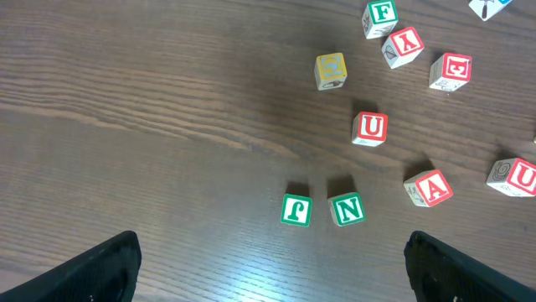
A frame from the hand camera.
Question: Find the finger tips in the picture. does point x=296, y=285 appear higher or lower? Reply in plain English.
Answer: In the picture, point x=296, y=285 appears lower than the finger tips.

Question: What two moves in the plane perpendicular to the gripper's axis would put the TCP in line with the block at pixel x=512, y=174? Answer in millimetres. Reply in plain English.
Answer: The sideways and vertical offset from the gripper's axis to the block at pixel x=512, y=174 is 251mm to the right and 71mm down.

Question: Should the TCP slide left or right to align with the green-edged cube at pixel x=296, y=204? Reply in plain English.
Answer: Relative to the gripper, the green-edged cube at pixel x=296, y=204 is on the right.

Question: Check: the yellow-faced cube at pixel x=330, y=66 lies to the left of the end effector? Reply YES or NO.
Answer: NO

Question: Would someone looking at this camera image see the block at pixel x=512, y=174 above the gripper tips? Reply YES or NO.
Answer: YES.

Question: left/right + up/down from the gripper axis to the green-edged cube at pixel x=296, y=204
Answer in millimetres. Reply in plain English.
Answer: The alignment correction needed for the green-edged cube at pixel x=296, y=204 in the gripper's frame is 29mm to the right and 104mm down.

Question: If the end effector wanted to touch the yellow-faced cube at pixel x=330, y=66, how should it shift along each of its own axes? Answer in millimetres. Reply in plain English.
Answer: The fingertips will meet the yellow-faced cube at pixel x=330, y=66 after a gripper-frame move of 69mm to the right, 22mm up and 251mm forward.

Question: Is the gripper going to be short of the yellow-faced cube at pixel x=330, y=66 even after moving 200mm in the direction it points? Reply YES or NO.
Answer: YES

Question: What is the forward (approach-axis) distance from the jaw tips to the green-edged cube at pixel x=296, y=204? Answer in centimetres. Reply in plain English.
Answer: Only counting the approach direction, the green-edged cube at pixel x=296, y=204 is forward of the fingertip plane by 16.3cm.

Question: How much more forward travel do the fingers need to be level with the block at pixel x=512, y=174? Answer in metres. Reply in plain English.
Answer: The approach-axis offset between the TCP and the block at pixel x=512, y=174 is 0.168m.

